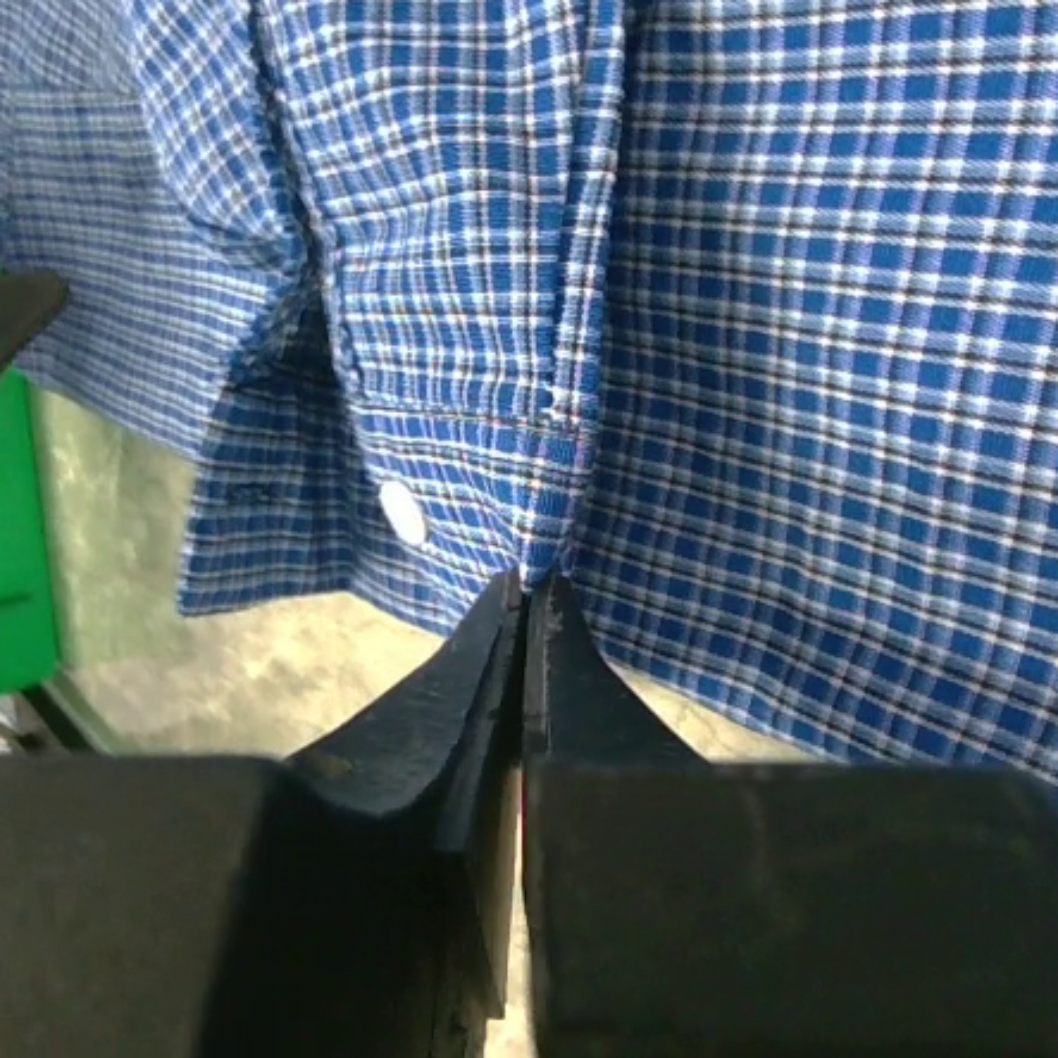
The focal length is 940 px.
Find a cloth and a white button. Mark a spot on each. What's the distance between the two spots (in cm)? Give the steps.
Cloth: at (928, 272), depth ~ 12.9 cm
White button: at (403, 511), depth ~ 17.7 cm
Difference across the image ~ 8.8 cm
Depth difference = 17.7 - 12.9 = 4.8 cm
Straight-line distance = sqrt(difference across the image**2 + depth difference**2) = sqrt(8.8**2 + 4.8**2) = 10.0 cm
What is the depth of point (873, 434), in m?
0.139
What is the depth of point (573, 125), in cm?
14.3
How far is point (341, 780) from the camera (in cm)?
6.8
